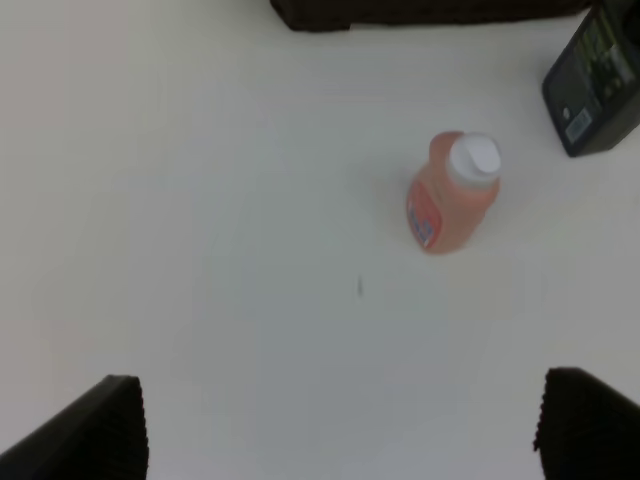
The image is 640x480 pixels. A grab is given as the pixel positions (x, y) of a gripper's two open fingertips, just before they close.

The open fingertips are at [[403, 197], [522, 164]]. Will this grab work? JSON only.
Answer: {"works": true}

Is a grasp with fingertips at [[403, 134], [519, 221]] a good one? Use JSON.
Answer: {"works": true}

